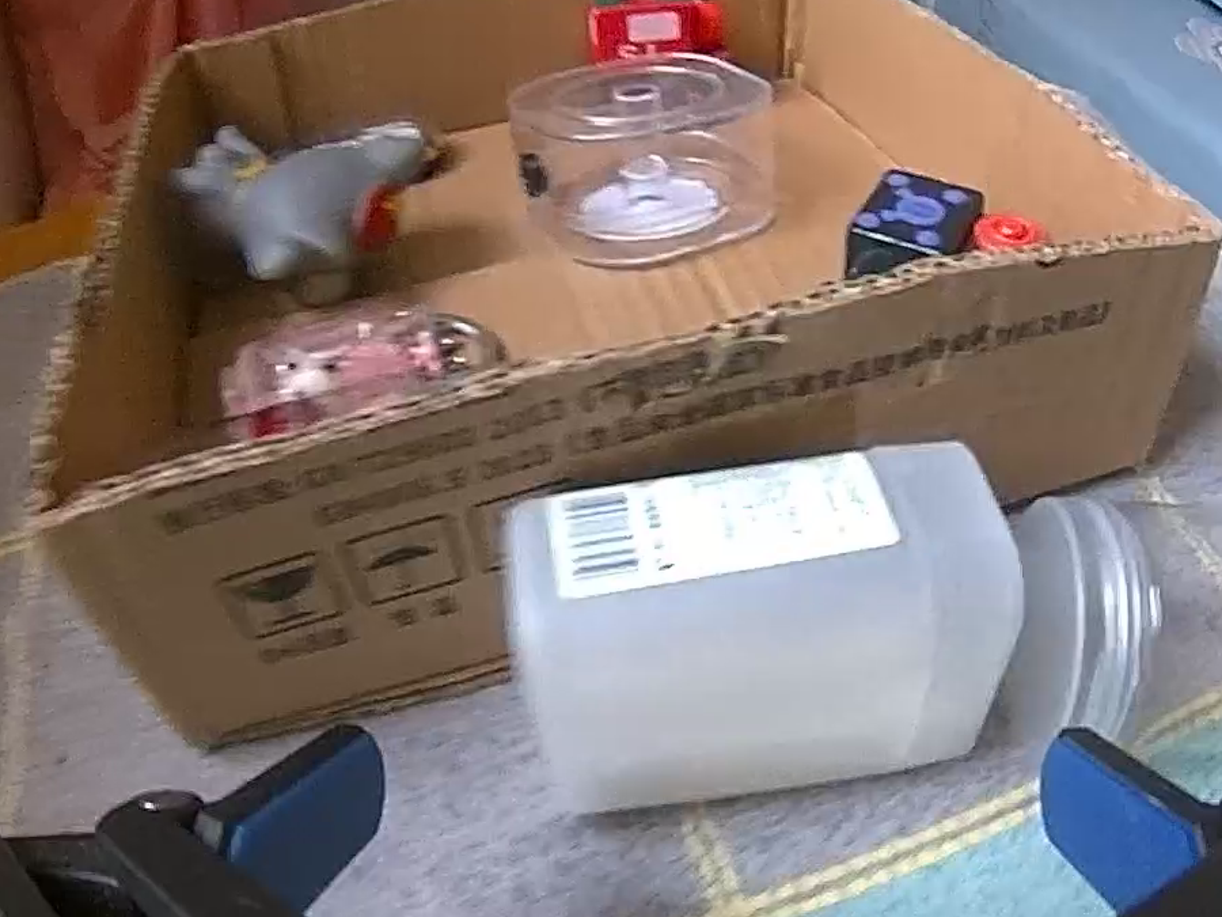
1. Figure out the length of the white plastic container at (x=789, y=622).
around 8.6 cm
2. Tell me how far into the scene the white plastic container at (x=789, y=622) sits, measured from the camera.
around 16.1 cm
